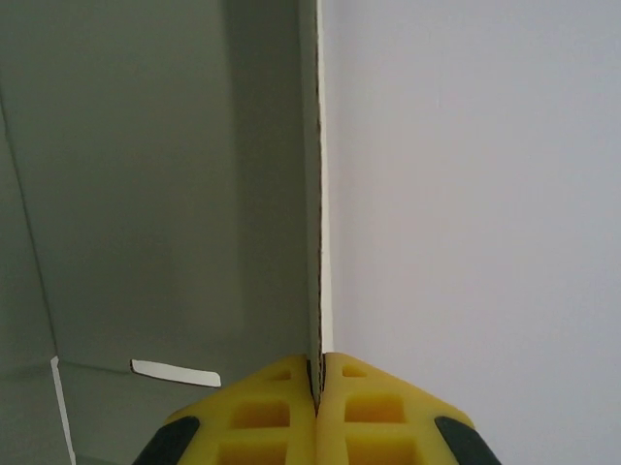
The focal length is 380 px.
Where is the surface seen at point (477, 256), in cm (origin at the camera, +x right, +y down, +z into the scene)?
(18.7, 2.7, 42.7)

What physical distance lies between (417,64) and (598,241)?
261mm

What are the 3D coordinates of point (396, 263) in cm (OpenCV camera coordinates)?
(10.4, 4.0, 47.1)

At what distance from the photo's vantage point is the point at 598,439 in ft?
1.399

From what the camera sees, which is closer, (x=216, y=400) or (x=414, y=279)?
(x=216, y=400)

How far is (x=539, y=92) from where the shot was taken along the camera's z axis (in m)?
0.368

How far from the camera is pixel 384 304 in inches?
19.17

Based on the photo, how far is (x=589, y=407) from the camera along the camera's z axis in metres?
0.421

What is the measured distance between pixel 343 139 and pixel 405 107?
79 mm

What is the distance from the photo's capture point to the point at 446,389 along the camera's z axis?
47.1 centimetres

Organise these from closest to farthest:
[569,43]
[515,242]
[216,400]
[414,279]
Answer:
[216,400]
[569,43]
[515,242]
[414,279]

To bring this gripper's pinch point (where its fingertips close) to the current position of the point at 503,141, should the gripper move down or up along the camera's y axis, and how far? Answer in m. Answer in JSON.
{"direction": "up", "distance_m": 0.130}

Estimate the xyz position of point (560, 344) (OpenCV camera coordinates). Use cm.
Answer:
(27.4, 12.5, 41.5)

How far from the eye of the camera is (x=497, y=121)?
0.392 meters

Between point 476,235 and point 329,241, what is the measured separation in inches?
6.99

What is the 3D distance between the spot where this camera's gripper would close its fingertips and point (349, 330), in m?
0.436

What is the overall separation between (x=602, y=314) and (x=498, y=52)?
292 millimetres

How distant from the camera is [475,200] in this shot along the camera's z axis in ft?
1.368

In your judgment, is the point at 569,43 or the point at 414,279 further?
the point at 414,279

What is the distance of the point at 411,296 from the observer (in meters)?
0.470

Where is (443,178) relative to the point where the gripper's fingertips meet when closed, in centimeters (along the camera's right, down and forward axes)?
(14.7, -9.6, 33.3)

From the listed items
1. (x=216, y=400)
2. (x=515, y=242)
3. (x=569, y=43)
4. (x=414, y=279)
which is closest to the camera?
(x=216, y=400)

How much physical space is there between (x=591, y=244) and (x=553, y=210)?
50 mm

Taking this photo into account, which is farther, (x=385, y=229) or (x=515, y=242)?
(x=385, y=229)

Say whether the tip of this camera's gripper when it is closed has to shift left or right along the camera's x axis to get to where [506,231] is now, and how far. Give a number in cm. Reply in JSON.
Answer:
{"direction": "right", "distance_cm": 20.9}

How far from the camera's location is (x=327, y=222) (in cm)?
48.7

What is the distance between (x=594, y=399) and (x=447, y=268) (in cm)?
21.2
